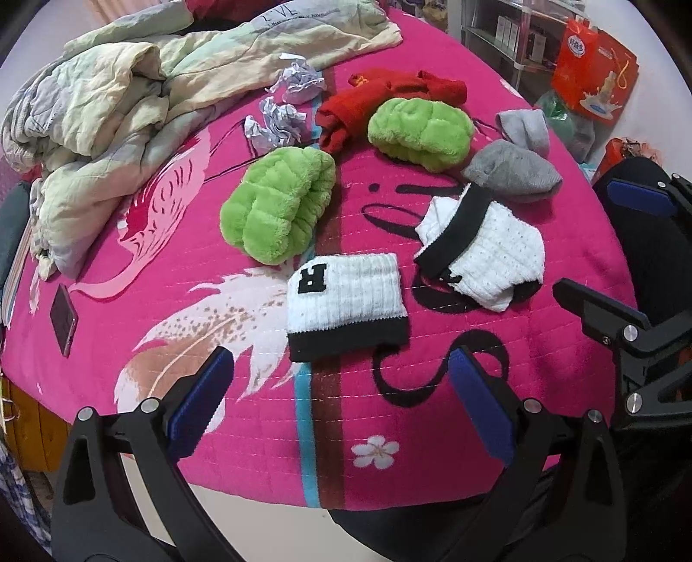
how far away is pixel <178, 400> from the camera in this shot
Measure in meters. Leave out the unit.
0.069
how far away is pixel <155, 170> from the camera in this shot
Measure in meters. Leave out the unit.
0.326
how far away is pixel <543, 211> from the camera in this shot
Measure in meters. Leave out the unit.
0.179
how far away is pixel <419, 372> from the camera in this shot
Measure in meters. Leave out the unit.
0.162
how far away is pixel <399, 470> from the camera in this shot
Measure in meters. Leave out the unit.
0.146
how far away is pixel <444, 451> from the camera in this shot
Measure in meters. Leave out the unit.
0.144
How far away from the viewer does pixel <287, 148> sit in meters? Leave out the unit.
0.188
